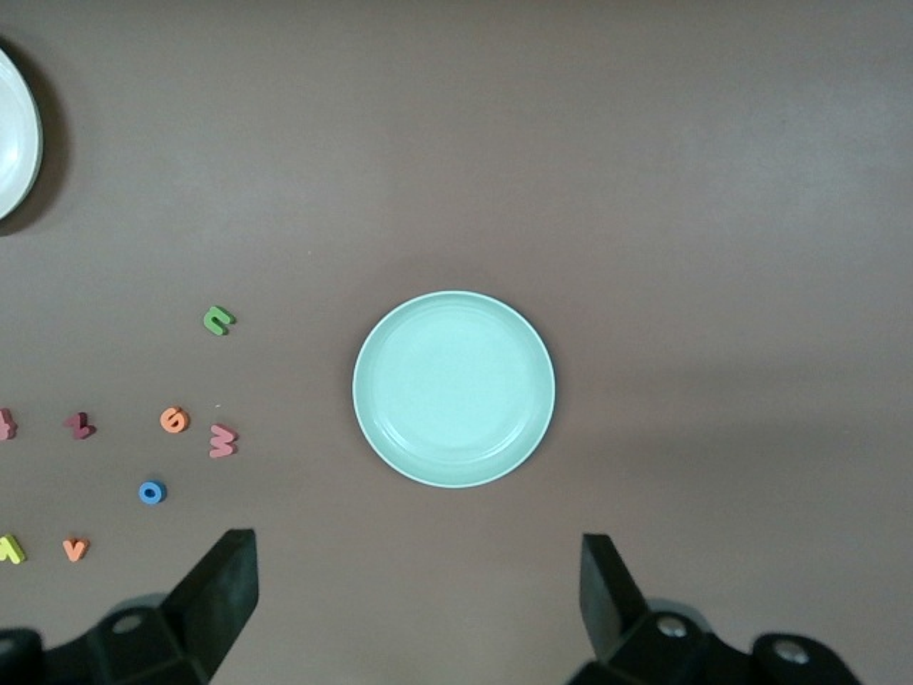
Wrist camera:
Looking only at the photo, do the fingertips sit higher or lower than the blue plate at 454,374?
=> lower
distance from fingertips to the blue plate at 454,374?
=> about 15.7 inches
